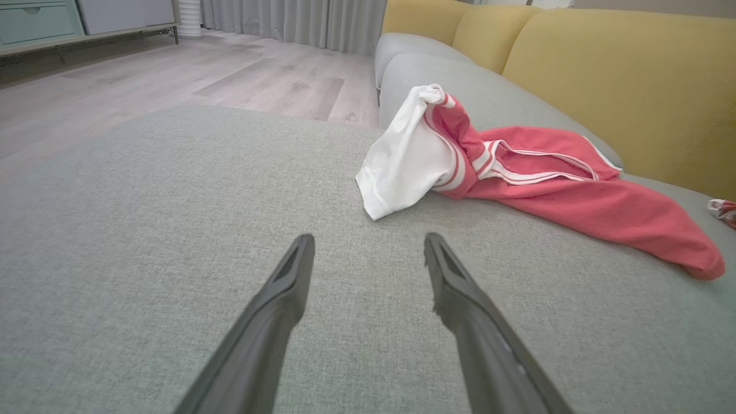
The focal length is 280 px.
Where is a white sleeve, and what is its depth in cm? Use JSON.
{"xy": [407, 163], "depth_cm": 23.7}
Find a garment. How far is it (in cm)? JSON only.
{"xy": [530, 167], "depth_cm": 31.7}
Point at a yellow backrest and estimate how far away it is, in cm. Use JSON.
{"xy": [632, 69], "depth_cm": 71.7}
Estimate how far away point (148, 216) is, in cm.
20.9
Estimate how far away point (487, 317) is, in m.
0.07
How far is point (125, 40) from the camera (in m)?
2.15
